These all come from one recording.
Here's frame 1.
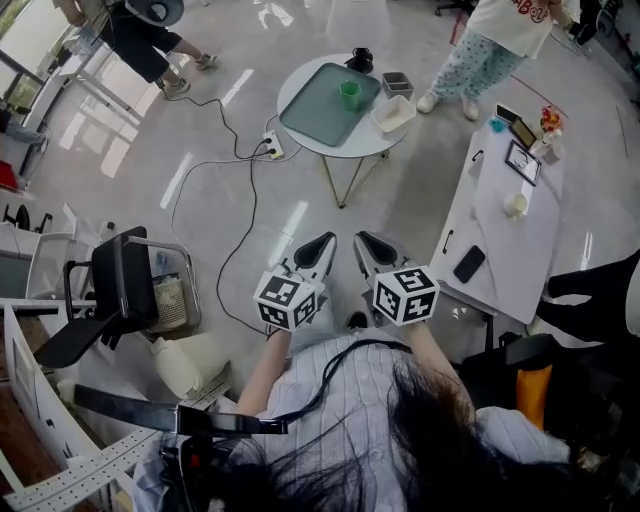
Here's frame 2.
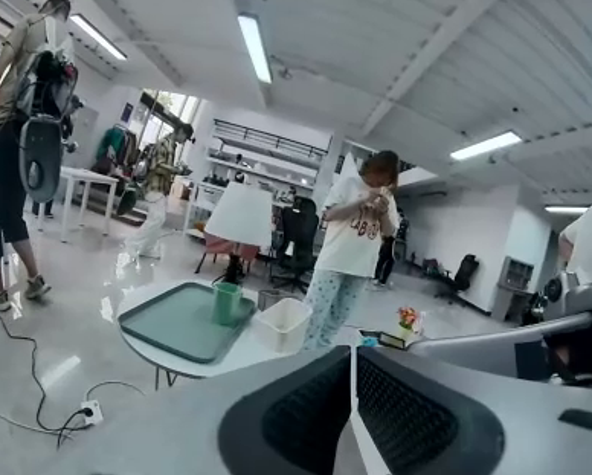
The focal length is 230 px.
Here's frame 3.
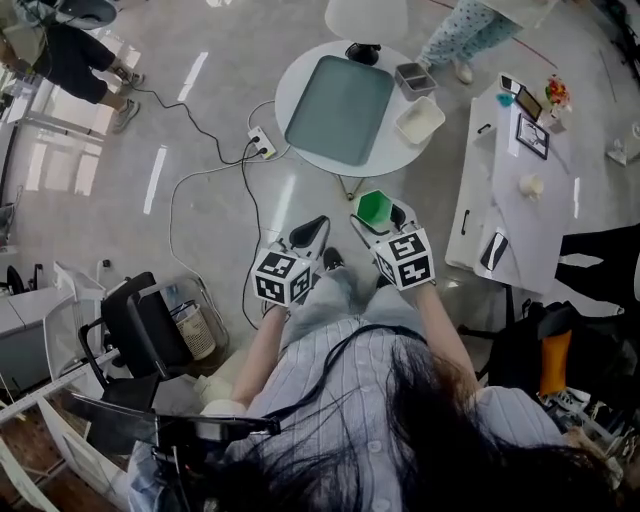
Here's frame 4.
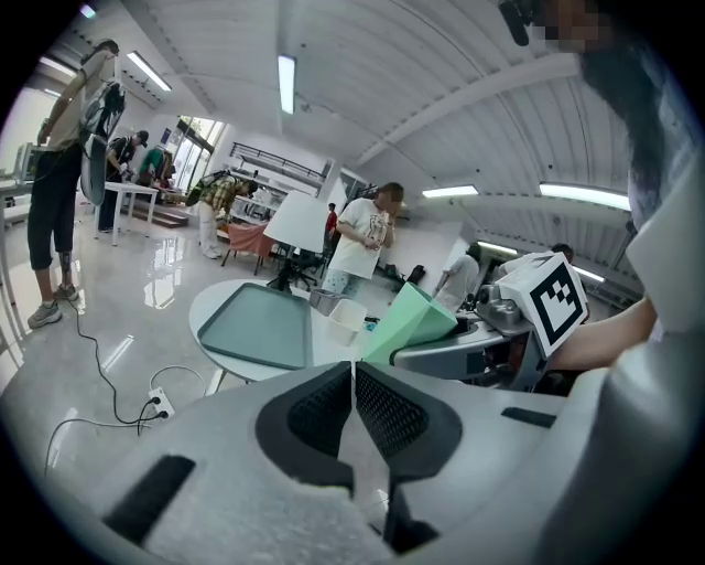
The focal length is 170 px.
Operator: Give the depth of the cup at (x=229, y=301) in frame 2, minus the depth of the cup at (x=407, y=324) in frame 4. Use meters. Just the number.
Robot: 0.42
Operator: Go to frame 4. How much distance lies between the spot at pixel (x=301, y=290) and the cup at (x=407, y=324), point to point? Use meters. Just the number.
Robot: 0.62
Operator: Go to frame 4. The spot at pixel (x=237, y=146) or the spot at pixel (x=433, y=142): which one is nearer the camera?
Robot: spot at pixel (x=433, y=142)
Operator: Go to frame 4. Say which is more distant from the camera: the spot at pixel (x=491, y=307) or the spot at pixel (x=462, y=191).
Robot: spot at pixel (x=462, y=191)
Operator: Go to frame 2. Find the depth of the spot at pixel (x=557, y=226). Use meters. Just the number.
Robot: 3.08
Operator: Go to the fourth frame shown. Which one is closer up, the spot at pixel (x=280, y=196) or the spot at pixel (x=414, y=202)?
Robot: spot at pixel (x=280, y=196)
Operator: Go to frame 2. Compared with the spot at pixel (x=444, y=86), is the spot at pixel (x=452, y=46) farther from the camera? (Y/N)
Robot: N
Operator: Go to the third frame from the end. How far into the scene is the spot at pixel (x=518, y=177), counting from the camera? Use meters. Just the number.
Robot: 2.90
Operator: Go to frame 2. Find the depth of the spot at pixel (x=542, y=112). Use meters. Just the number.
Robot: 1.43
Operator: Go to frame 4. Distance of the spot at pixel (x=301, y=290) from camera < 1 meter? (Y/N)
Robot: Y
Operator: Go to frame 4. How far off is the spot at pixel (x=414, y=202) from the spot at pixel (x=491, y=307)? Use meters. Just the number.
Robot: 4.93
